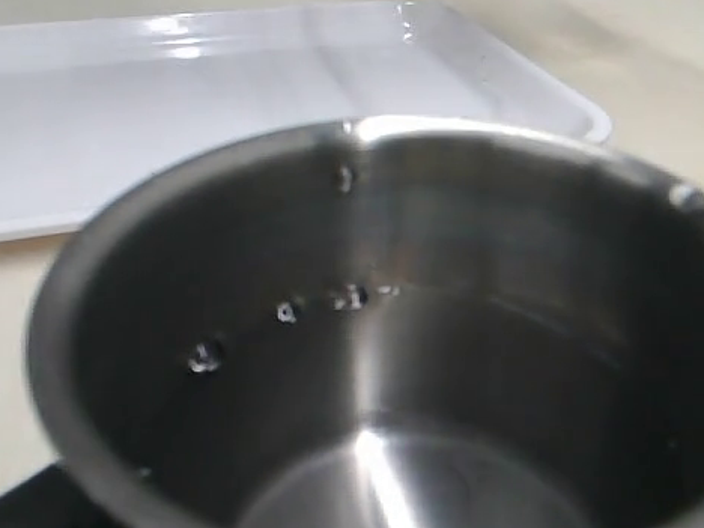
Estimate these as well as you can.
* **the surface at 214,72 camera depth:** 357 millimetres.
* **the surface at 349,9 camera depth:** 401 millimetres.
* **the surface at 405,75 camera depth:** 362 millimetres.
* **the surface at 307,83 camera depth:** 350 millimetres.
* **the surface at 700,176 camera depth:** 281 millimetres.
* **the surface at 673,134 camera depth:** 312 millimetres.
